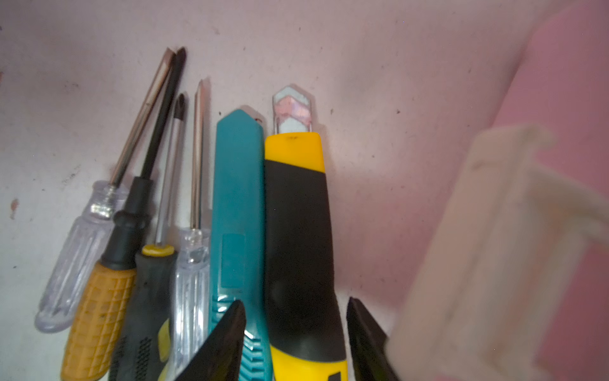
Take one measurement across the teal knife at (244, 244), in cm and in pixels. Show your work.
True size ~ 2.7 cm
Edge pixels: (210, 246), (264, 244)
Apparent size = sqrt((264 - 210)**2 + (246 - 244)**2) = 54 px
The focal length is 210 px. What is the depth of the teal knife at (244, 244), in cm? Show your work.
Distance from the camera = focal length * true size / apparent size = 210 * 2.7 / 54 = 10.5 cm
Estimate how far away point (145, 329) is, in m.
0.10
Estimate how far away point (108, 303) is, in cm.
10.2
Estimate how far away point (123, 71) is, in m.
0.11
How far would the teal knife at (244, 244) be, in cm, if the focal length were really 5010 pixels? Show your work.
Distance from the camera = focal length * true size / apparent size = 5010 * 2.7 / 54 = 250.5 cm
